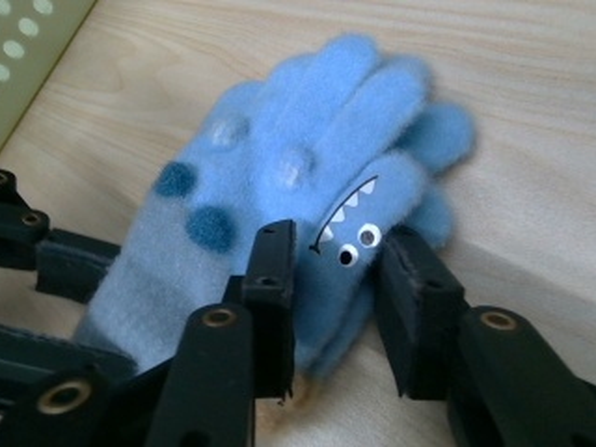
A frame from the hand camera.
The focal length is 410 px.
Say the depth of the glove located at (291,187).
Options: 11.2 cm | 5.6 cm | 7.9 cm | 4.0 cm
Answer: 11.2 cm
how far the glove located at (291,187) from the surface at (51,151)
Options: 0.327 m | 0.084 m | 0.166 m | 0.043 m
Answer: 0.166 m
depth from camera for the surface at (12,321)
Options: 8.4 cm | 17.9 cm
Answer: 17.9 cm
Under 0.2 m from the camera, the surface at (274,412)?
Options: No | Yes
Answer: Yes
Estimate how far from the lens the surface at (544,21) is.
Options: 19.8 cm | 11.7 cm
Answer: 11.7 cm
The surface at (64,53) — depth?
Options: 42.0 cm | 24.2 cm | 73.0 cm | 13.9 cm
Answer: 24.2 cm
